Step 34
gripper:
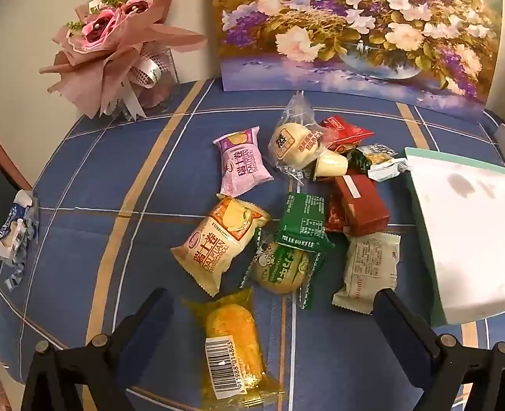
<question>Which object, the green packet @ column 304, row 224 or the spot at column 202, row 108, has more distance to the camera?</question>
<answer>From the camera's viewpoint, the farther of the green packet @ column 304, row 224 and the spot at column 202, row 108 is the spot at column 202, row 108.</answer>
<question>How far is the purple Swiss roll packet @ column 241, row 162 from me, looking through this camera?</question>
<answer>The purple Swiss roll packet @ column 241, row 162 is at a depth of 271 mm.</answer>
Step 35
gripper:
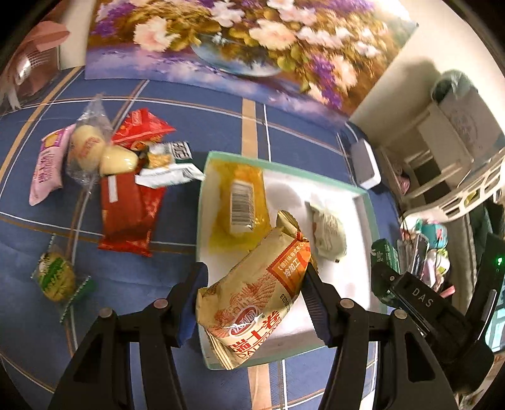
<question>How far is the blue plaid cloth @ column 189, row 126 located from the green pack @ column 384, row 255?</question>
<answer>The blue plaid cloth @ column 189, row 126 and the green pack @ column 384, row 255 sit about 305 mm from each other.</answer>
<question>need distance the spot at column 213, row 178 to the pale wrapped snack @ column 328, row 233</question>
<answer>The estimated distance from the pale wrapped snack @ column 328, row 233 to the spot at column 213, row 178 is 164 mm.</answer>
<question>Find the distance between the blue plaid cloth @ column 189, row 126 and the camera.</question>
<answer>The blue plaid cloth @ column 189, row 126 lies at roughly 250 mm from the camera.</answer>
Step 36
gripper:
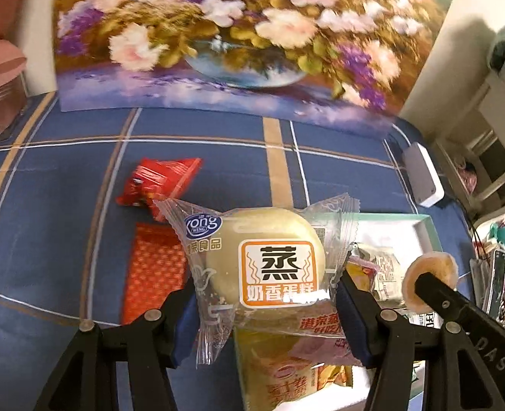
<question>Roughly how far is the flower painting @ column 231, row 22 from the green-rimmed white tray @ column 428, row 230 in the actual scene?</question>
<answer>Straight-line distance, the flower painting @ column 231, row 22 to the green-rimmed white tray @ column 428, row 230: 393 mm.</answer>
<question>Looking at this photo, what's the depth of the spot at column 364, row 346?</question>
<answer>The z-distance from the camera to the spot at column 364, row 346 is 64 mm.</answer>
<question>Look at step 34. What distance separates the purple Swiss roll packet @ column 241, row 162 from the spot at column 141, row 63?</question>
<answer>The purple Swiss roll packet @ column 241, row 162 and the spot at column 141, row 63 sit about 254 mm from each other.</answer>
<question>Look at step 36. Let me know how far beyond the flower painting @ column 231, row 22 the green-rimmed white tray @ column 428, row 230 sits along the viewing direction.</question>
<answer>Compared with the flower painting @ column 231, row 22, the green-rimmed white tray @ column 428, row 230 is farther from the lens by 46 mm.</answer>
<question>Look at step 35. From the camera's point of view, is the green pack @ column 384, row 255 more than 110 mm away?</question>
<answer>Yes</answer>
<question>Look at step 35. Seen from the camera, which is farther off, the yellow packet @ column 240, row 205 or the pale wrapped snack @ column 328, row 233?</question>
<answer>For the yellow packet @ column 240, row 205 versus the pale wrapped snack @ column 328, row 233, the deeper object is the pale wrapped snack.</answer>
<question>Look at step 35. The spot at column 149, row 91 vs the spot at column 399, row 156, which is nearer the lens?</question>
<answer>In the comparison between the spot at column 149, row 91 and the spot at column 399, row 156, the closer to the camera is the spot at column 149, row 91.</answer>
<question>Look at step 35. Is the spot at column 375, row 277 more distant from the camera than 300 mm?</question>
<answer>No</answer>
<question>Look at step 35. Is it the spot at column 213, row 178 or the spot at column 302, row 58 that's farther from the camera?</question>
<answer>Of the pair the spot at column 213, row 178 and the spot at column 302, row 58, the one farther out is the spot at column 302, row 58.</answer>
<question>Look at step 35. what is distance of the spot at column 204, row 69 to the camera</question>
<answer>From where the picture was taken, the spot at column 204, row 69 is about 263 mm away.</answer>
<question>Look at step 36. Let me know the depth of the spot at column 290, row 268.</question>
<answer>From the look of it, the spot at column 290, row 268 is 91 mm from the camera.</answer>
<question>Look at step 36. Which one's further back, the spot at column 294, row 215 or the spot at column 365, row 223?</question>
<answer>Of the two, the spot at column 294, row 215 and the spot at column 365, row 223, the farther is the spot at column 365, row 223.</answer>
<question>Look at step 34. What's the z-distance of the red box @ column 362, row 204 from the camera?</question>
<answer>The red box @ column 362, row 204 sits 214 mm from the camera.</answer>
